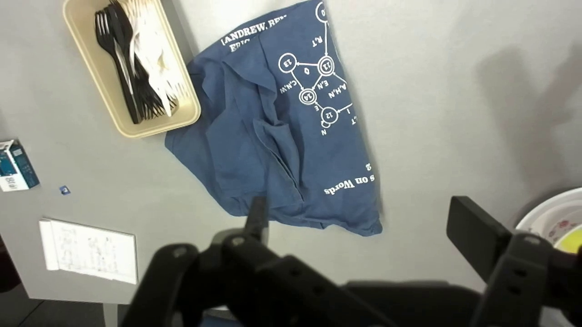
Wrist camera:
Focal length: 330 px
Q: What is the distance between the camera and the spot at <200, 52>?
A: about 0.534 metres
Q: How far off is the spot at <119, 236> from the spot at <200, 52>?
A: about 0.439 metres
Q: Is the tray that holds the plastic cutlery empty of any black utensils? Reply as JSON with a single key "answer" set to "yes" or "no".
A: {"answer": "no"}
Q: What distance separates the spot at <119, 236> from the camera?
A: about 0.711 metres
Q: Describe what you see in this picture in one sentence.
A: A folded blue cloth garment with white printing lies on a light grey surface beside a beige tray of black and white plastic cutlery, with a small box, a sheet of paper with drawings and part of a white dish nearby, and black gripper parts in the foreground.
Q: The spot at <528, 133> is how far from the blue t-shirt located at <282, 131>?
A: about 0.379 metres
